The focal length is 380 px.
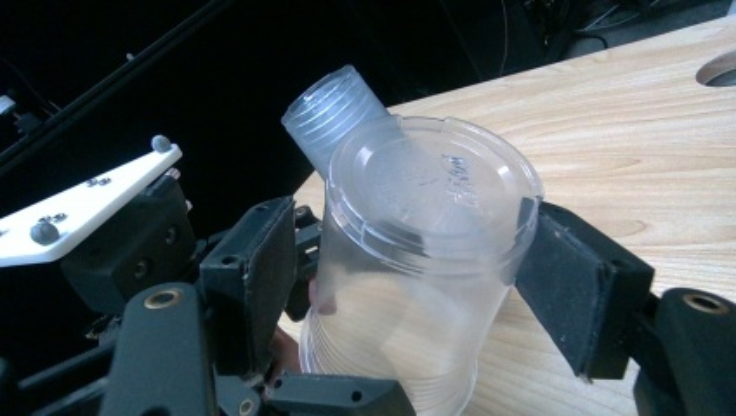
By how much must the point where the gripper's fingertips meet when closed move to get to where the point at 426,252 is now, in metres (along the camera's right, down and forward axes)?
(0.005, 0.004, -0.022)

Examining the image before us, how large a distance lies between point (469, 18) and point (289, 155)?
0.891m

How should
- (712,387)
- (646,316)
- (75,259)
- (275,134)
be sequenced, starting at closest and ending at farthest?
(712,387), (646,316), (75,259), (275,134)

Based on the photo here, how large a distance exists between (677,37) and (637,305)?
416mm

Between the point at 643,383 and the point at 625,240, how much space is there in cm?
21.3

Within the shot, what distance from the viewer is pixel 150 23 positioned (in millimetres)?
982

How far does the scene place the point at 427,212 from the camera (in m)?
0.098

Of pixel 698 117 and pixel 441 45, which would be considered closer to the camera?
pixel 698 117

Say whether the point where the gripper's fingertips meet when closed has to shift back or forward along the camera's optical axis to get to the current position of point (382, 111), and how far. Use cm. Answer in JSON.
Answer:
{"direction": "forward", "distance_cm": 9.3}

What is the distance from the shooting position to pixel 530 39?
4.761 ft

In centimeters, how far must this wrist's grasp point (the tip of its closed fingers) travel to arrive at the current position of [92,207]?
10.9

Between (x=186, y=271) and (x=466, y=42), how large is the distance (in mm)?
1605

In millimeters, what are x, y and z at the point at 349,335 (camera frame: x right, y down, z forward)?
(-5, 39, 113)

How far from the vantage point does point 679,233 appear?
0.225 metres

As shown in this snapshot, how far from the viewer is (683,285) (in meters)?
0.204

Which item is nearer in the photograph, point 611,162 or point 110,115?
point 611,162

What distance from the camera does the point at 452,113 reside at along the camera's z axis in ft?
1.724

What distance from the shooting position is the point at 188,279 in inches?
6.61

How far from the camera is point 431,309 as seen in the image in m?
0.099

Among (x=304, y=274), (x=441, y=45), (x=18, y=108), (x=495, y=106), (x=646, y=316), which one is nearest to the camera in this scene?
(x=646, y=316)

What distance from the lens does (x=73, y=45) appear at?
88.8 cm

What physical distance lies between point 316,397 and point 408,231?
0.185 feet

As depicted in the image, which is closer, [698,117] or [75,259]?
[75,259]

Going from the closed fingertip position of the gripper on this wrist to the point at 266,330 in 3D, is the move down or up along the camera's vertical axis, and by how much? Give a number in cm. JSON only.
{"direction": "down", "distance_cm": 1.8}

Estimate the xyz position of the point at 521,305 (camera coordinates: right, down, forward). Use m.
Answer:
(0.103, 0.066, 0.253)

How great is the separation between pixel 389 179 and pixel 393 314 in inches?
1.44

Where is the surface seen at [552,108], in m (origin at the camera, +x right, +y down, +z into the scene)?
(0.193, -0.104, 0.392)
